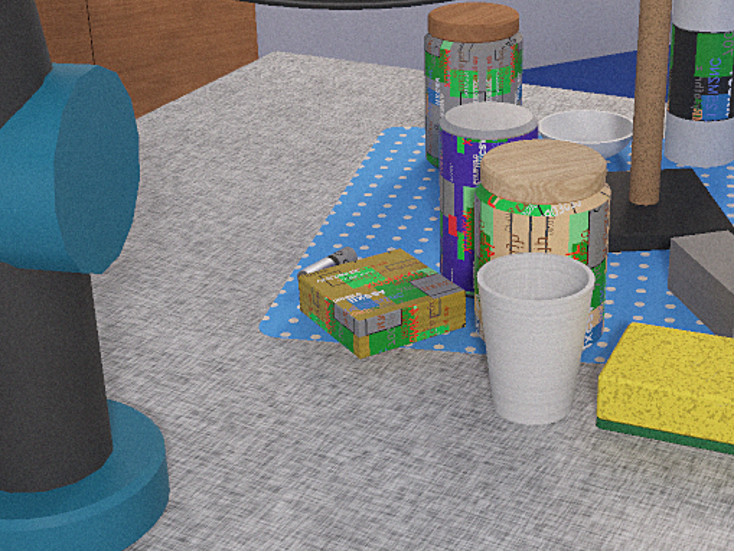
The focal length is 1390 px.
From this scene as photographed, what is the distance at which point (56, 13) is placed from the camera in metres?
2.483

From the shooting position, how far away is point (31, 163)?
602 millimetres

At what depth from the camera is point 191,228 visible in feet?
3.536

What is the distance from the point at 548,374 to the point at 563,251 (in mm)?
87

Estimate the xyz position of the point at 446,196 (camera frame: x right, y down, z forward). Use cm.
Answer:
(5.3, -5.3, 93.2)

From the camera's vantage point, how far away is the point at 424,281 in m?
0.916

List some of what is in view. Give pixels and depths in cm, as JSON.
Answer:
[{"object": "block", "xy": [731, 287], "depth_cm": 87.0}, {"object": "sponge", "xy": [710, 393], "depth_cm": 76.1}]

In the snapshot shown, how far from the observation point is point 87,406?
693mm

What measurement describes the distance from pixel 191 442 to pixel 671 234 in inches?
15.91

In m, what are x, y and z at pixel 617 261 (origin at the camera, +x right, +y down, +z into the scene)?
(0.180, -0.010, 0.999)

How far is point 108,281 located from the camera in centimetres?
99.5

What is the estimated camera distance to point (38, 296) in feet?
2.142

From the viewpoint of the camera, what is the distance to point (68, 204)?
0.616 meters
